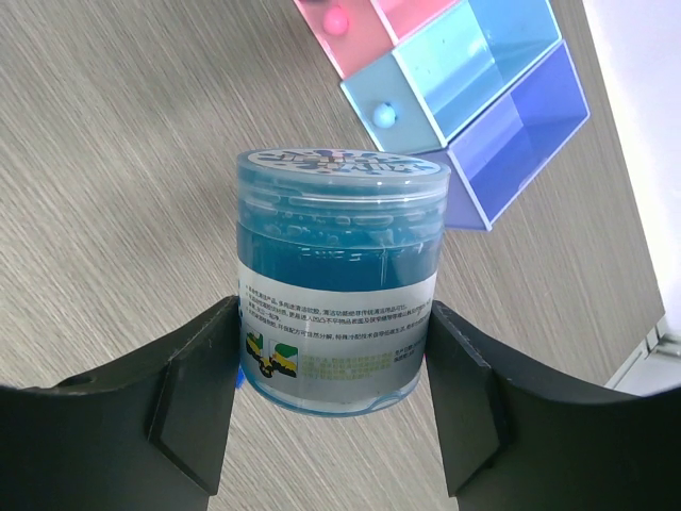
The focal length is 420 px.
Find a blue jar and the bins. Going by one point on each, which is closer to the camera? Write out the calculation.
Blue jar: pixel (338, 282), depth ≈ 10.4 cm
Bins: pixel (468, 80), depth ≈ 39.2 cm
Comparison: 10.4 < 39.2
Answer: blue jar
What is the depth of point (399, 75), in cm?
27.8
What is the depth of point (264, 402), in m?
0.33
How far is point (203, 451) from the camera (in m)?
0.10
